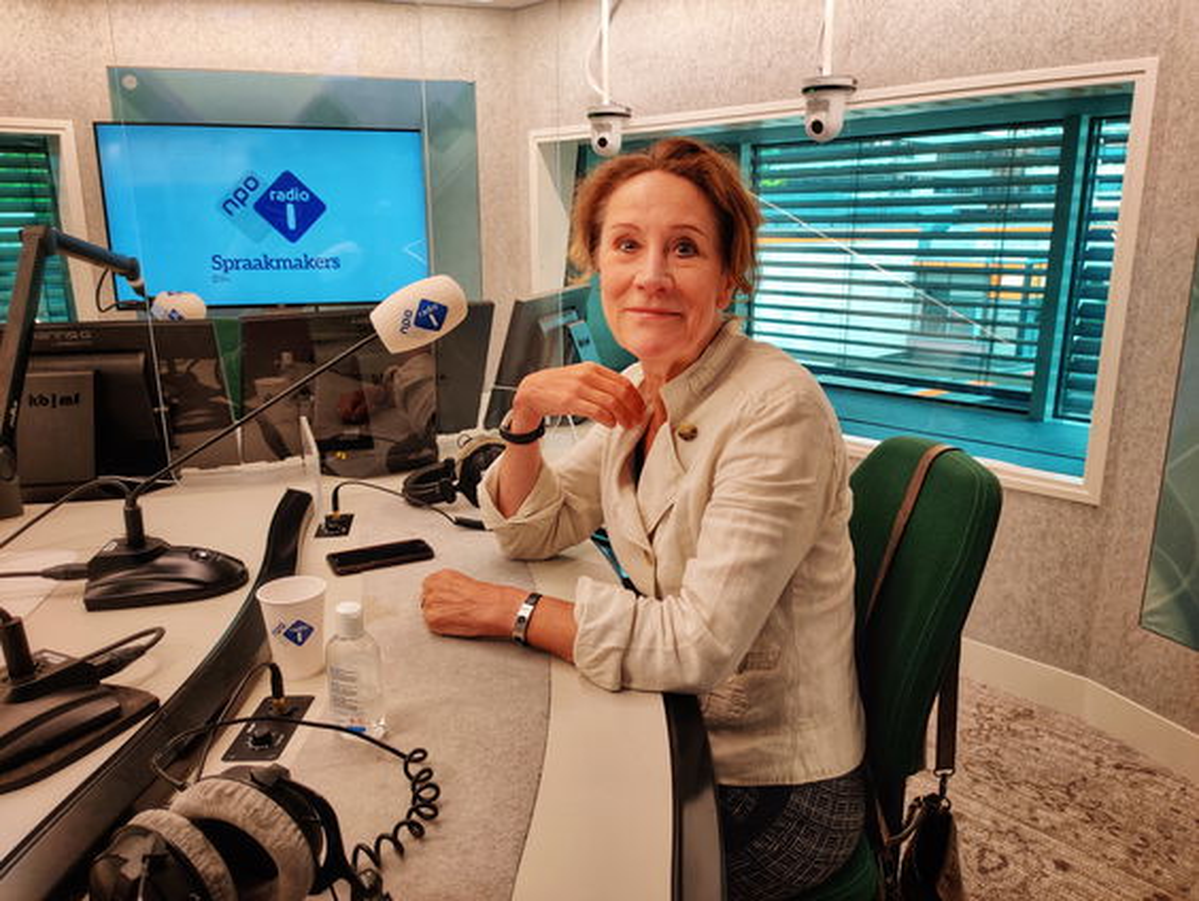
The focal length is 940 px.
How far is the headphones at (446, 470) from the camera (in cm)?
165.3
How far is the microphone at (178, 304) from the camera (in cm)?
203.0
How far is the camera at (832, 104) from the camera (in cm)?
256.4
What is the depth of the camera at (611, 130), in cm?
321.8
